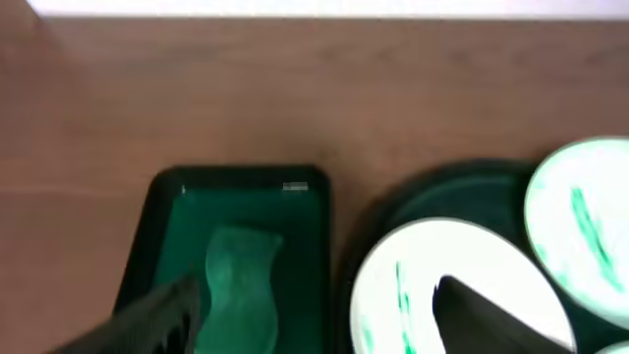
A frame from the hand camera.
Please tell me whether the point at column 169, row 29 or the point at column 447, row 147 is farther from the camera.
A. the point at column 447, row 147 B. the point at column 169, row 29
B.
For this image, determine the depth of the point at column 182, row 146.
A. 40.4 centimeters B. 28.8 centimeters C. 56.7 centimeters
A.
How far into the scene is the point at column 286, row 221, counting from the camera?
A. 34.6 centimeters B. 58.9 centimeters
A.
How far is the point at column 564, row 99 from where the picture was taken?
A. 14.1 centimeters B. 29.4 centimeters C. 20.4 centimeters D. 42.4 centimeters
D.
